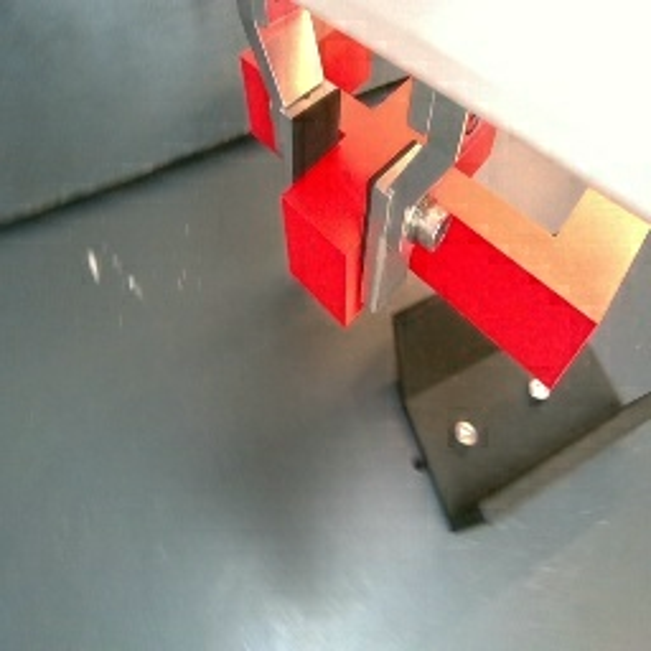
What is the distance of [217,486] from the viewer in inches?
8.46

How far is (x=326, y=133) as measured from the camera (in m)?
0.149

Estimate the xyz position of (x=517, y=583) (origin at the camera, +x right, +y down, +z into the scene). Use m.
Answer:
(0.104, 0.100, 0.206)

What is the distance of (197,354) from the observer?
9.41 inches

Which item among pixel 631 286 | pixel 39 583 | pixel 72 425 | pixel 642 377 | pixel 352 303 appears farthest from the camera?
pixel 631 286

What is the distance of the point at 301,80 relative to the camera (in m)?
0.136

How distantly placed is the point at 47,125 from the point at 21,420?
0.451 feet

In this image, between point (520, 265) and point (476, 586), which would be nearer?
point (520, 265)

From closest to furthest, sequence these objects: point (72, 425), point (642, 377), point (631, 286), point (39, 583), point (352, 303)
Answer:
point (352, 303)
point (39, 583)
point (72, 425)
point (642, 377)
point (631, 286)

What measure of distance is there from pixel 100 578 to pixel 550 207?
1.097 ft

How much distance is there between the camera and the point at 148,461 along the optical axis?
217 millimetres

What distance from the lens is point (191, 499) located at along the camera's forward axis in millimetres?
212

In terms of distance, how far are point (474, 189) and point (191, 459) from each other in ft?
0.568

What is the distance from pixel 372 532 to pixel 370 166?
14.1 cm

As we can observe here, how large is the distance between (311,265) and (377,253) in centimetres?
3.2

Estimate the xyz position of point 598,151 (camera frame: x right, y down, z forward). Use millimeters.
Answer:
(44, -21, 62)

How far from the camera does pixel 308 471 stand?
0.220 meters

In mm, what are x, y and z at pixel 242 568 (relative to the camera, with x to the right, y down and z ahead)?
(-38, 92, 202)

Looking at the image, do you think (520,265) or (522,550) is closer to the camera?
(520,265)

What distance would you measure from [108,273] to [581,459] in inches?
10.80

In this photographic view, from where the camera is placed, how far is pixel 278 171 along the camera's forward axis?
0.942ft

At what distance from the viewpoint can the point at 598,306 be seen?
11.9 cm

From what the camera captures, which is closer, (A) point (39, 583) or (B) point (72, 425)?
(A) point (39, 583)
